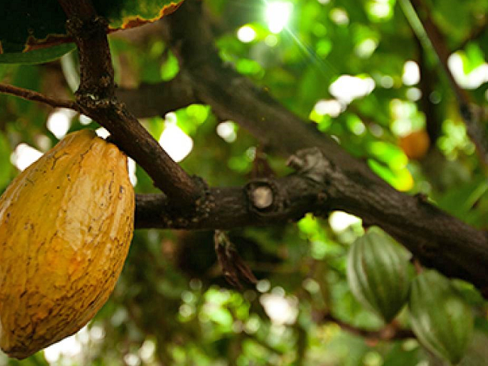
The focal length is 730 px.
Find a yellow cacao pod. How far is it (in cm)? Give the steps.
Location: (54, 244)
Opposite edges: (4, 350), (103, 141)
Size in the image = √((103 − 4)² + (350 − 141)²) = 231 px
True size ≈ 16.7 cm
Distance from the camera = focal length × true size ÷ size in the image = 730 × 16.7 ÷ 231 = 52.8 cm
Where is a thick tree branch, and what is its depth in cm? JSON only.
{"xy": [363, 182], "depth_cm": 72.8}
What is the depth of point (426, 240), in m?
0.753
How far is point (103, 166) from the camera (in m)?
0.551
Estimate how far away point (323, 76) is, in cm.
107.1
